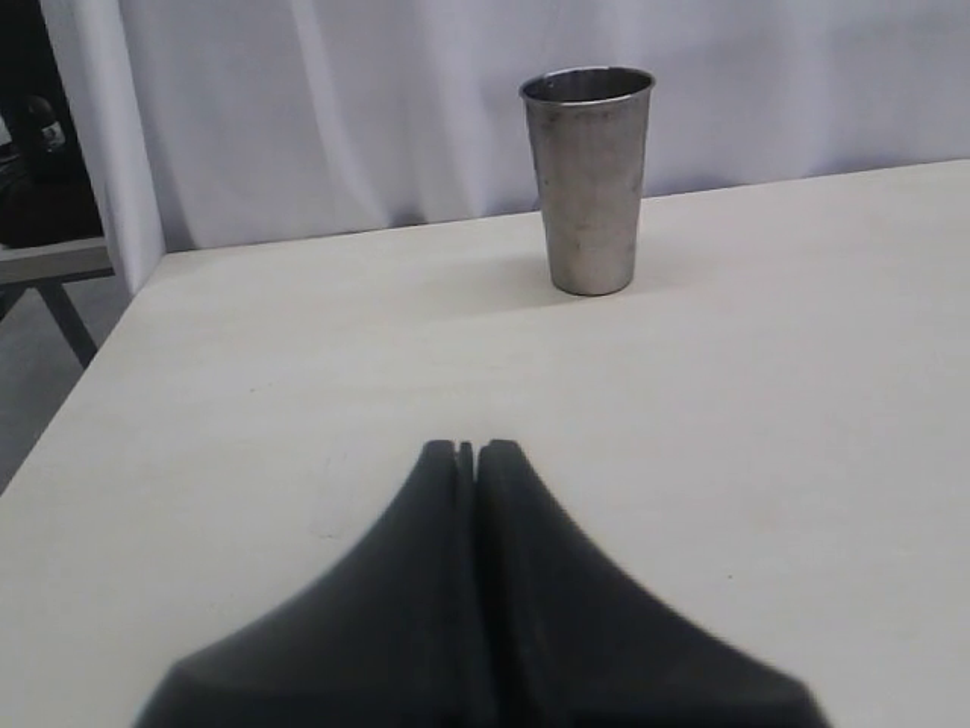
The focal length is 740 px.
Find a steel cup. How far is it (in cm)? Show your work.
Location: (590, 173)
Edge pixels: (587, 69), (587, 294)
Size in the image = 294 - 69 = 225 px
Real size ≈ 15.8 cm
Distance from the camera = focal length × real size / size in the image = 740 × 15.8 / 225 = 52.0 cm
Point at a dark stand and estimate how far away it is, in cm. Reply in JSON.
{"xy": [46, 258], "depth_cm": 78.0}
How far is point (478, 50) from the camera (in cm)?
61.8
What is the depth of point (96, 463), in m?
0.446
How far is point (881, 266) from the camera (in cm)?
53.4
